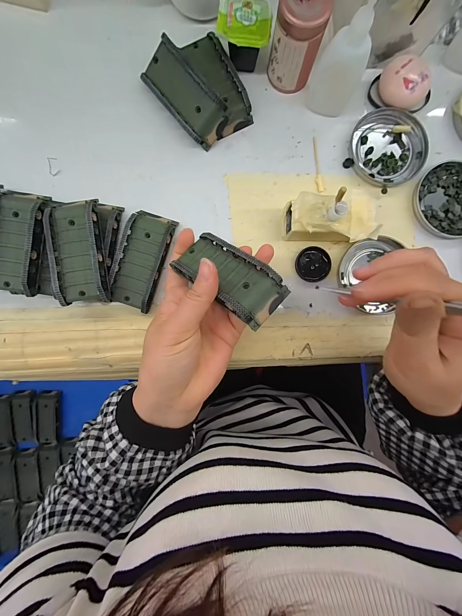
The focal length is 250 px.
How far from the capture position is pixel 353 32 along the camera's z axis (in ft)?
0.661

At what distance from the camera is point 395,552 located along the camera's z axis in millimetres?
152

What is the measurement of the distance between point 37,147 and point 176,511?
1.201ft

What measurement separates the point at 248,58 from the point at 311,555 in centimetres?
41.9

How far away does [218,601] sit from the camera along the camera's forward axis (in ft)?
0.396

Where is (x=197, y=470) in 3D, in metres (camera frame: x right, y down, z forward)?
(-0.025, 0.123, 0.192)

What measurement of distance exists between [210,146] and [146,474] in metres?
0.318

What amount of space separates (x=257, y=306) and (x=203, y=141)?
19.0cm

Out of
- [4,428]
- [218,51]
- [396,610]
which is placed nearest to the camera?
[396,610]

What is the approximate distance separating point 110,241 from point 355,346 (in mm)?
271

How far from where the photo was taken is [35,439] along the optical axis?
0.487 m

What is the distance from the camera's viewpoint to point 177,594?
0.127 meters

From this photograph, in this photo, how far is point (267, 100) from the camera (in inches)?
10.56

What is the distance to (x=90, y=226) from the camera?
229mm

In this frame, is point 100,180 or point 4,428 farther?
point 4,428

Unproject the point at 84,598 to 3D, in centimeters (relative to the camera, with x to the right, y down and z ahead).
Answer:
(-8.3, 16.3, 14.3)

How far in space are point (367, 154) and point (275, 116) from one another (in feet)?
0.349

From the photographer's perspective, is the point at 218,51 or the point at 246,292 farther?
the point at 218,51

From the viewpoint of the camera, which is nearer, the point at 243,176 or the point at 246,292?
the point at 246,292

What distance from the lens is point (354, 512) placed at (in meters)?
0.172

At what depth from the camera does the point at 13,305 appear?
260 millimetres

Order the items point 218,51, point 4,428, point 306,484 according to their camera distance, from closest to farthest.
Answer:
point 306,484
point 218,51
point 4,428

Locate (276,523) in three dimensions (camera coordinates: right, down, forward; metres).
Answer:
(0.030, 0.143, 0.169)
